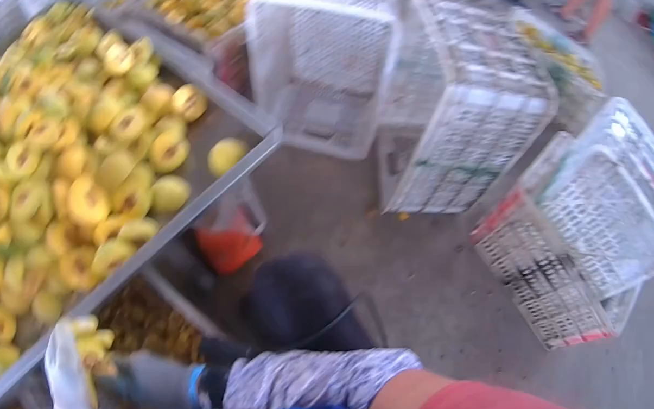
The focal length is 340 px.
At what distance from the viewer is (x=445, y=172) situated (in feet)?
2.468

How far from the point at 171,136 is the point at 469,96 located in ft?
1.732

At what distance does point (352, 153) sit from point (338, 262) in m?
0.336

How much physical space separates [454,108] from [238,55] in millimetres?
667

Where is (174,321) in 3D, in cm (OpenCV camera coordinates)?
(-32.1, 26.7, 64.5)

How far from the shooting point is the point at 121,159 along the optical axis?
47.3 cm

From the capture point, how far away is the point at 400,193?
0.831m

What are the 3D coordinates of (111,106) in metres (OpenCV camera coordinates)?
(-0.384, -0.169, 0.489)

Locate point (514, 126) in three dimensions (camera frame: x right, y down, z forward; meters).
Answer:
(0.400, -0.146, 0.609)

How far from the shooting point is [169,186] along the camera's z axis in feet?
1.650

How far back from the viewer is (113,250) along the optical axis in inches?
15.46

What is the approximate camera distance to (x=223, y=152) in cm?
51.8

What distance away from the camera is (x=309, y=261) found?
17.52 inches

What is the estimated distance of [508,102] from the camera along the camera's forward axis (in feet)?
1.810

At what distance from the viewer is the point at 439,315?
2.679 feet
